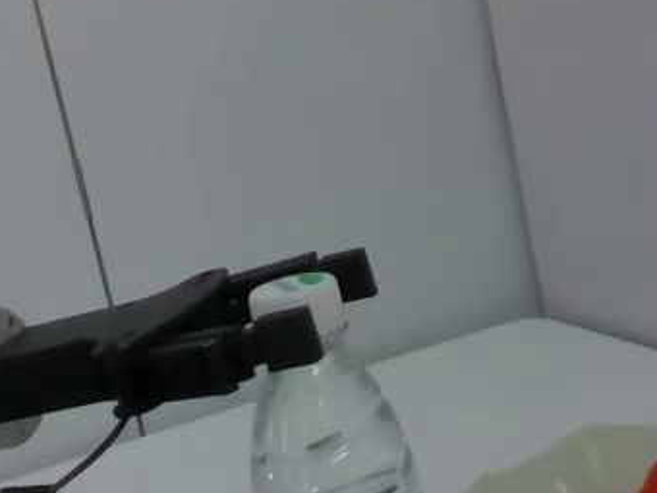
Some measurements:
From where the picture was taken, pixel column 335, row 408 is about 16.2 in away.
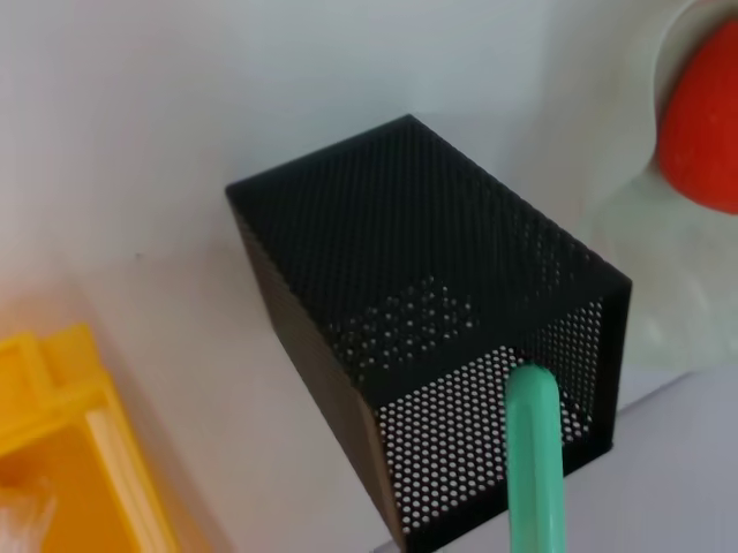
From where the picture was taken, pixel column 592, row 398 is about 8.0 in away.
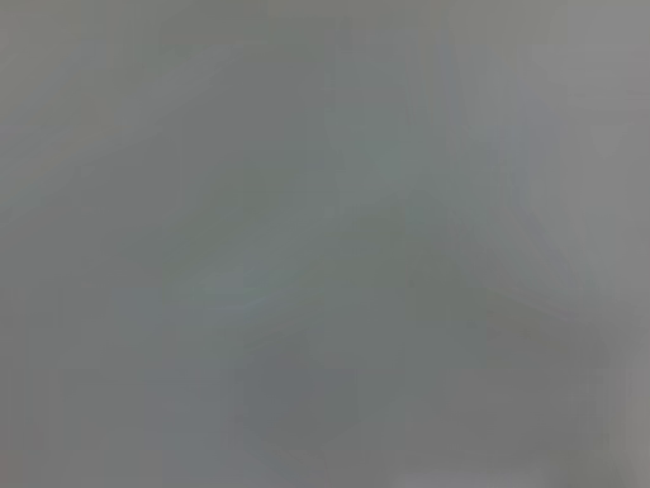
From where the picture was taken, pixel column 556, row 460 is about 7.7 in away.
